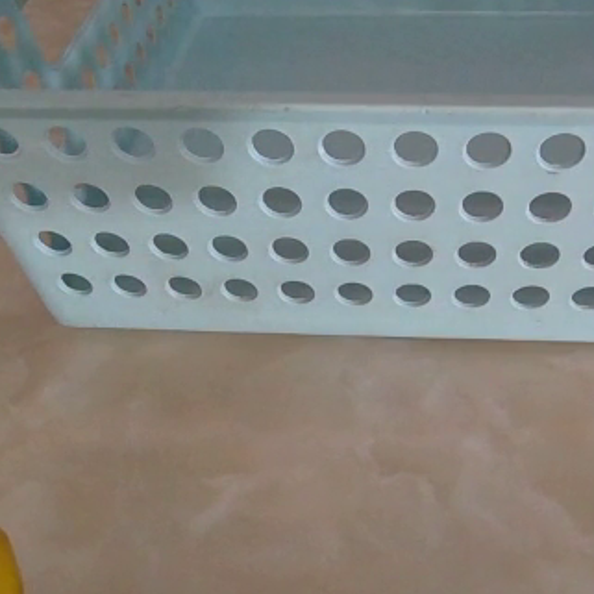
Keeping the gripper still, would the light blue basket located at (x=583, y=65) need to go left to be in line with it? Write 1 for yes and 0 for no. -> 1
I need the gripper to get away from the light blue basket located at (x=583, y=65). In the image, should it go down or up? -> down
